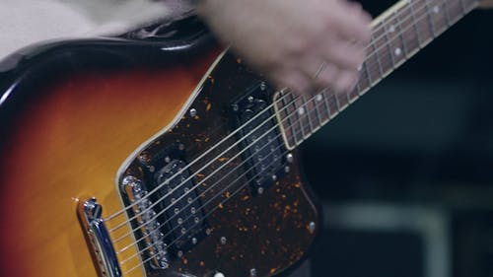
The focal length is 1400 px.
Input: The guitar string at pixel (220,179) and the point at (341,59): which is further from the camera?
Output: The guitar string at pixel (220,179)
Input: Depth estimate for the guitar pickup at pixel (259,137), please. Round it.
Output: 135 cm
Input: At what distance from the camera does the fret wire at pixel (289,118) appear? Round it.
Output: 137 cm
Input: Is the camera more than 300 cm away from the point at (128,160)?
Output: No
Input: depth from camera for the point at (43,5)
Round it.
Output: 120 cm
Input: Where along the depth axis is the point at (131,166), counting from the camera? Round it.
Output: 122 cm
